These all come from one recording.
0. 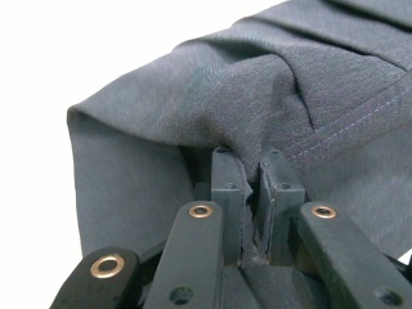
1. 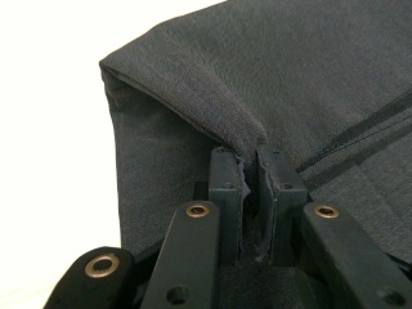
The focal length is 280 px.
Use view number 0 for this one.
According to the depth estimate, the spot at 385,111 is 4.8 in from the camera.
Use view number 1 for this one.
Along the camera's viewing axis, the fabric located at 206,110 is 5.0 in out.
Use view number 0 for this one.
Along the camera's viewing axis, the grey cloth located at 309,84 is 4.7 in out.
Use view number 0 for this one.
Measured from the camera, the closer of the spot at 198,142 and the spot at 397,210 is the spot at 198,142.
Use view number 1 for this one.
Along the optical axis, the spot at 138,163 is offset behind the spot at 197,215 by 2.9 in.
